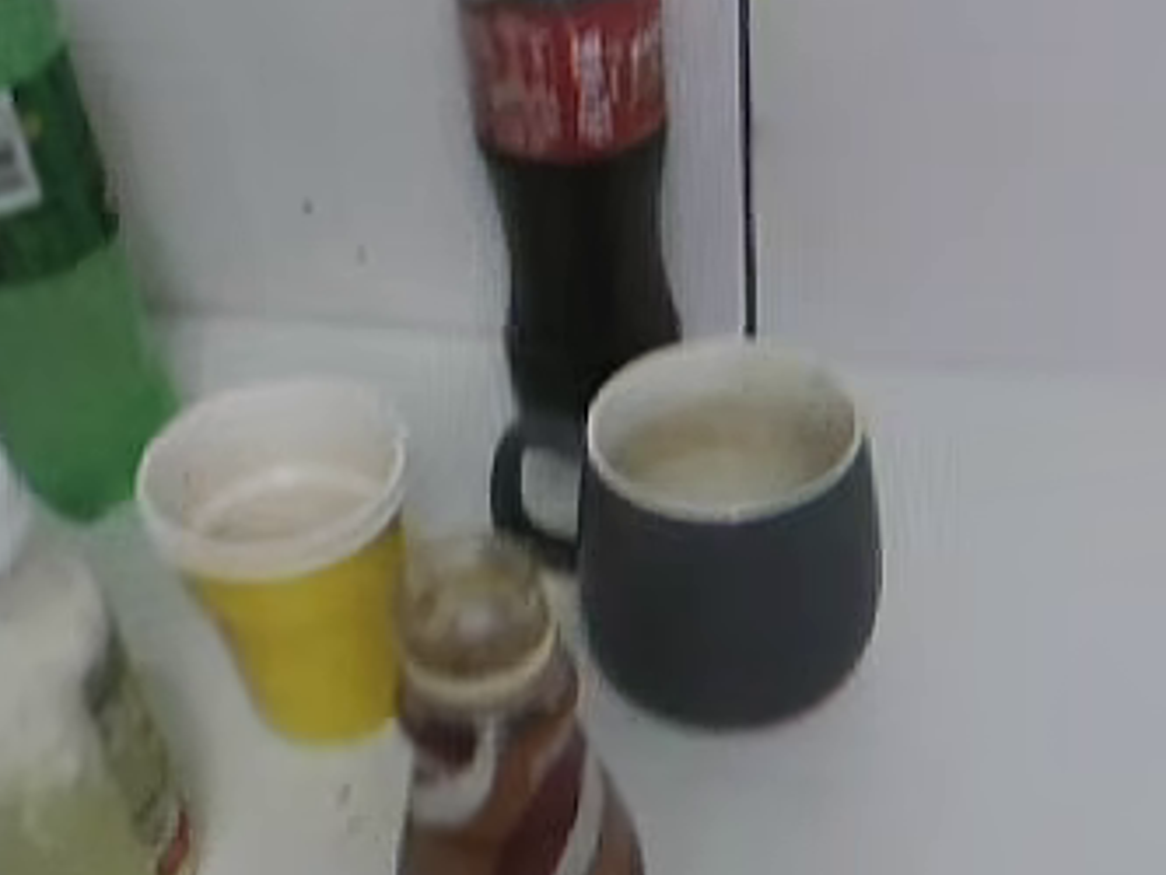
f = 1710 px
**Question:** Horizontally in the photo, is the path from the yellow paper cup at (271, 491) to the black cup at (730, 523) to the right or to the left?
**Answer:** right

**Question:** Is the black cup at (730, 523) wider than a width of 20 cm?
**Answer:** no

